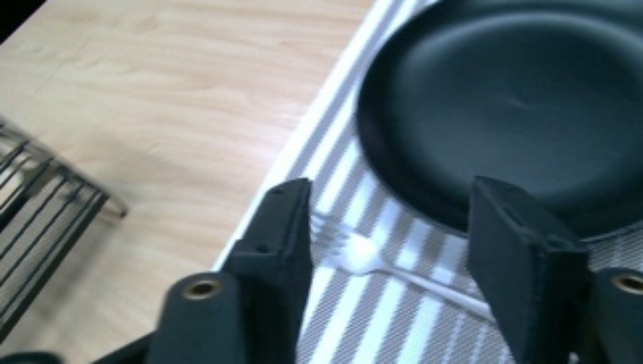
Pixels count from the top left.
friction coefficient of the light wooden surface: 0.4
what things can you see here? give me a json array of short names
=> ["fork", "black plate or pan", "cloth", "wire rack", "wooden surface", "gripper fingers"]
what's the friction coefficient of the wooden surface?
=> the wooden surface has a friction coefficient of 0.4.
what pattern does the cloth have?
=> grey and white stripes
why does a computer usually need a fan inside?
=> it moves air over the hot parts so they don't overheat.
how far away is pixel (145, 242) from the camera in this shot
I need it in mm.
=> 325mm
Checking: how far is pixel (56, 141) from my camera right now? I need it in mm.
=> 430mm
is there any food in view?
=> no, no food
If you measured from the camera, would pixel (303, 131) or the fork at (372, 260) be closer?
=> The fork at (372, 260)
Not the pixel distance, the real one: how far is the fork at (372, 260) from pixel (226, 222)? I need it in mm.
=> 112mm
